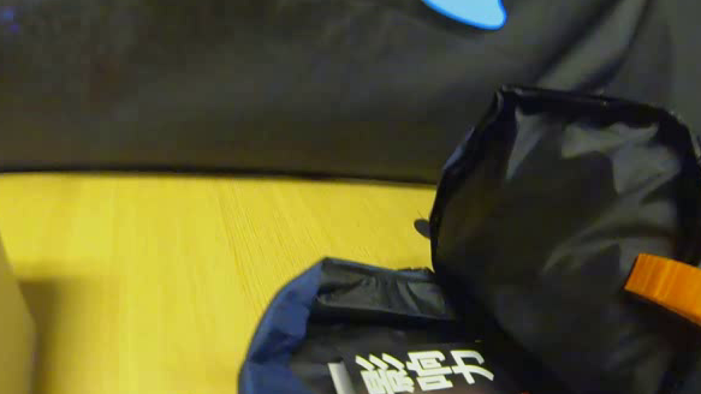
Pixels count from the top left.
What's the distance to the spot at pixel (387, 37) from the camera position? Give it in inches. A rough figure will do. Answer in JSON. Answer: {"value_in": 17}
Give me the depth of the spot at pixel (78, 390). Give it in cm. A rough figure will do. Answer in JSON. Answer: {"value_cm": 21}
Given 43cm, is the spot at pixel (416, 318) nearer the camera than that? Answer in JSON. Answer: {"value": true}
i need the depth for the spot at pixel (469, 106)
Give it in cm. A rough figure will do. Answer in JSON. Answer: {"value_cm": 55}
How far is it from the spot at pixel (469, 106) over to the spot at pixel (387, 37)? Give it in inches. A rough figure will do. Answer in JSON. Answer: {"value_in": 8}
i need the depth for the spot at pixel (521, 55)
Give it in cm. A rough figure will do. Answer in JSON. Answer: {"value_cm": 52}
